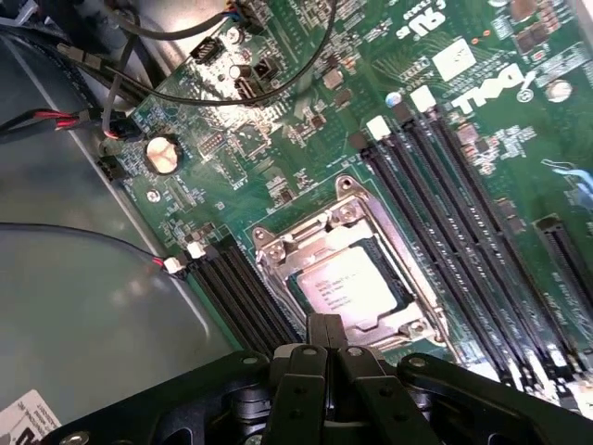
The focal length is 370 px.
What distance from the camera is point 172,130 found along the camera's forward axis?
20.2cm

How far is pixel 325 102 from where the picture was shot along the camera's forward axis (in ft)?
0.563

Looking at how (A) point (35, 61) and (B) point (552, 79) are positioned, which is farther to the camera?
(A) point (35, 61)

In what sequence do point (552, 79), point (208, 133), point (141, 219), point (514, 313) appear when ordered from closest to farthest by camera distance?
point (552, 79), point (514, 313), point (208, 133), point (141, 219)

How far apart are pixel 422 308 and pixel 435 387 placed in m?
0.094

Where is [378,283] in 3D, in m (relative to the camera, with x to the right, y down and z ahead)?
(0.042, 0.029, 0.184)

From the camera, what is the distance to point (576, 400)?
0.163 m

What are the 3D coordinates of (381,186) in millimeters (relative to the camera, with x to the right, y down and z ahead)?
(41, -19, 176)

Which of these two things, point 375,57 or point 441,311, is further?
point 441,311

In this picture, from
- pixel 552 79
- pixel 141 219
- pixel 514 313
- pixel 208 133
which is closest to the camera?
pixel 552 79

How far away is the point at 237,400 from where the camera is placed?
0.328ft

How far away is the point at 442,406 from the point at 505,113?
0.120 metres

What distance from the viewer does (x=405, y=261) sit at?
0.595 ft

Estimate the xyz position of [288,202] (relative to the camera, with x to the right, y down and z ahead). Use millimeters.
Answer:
(-4, -13, 194)

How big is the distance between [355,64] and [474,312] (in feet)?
0.433

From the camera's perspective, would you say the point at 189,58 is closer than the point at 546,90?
No

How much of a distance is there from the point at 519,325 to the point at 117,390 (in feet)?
0.633

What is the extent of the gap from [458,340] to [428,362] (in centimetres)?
9.9

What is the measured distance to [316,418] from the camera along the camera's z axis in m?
0.076

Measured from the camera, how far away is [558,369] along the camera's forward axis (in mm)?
172

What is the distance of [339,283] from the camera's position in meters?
0.191

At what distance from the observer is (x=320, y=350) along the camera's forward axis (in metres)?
0.114

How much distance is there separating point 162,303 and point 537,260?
197mm
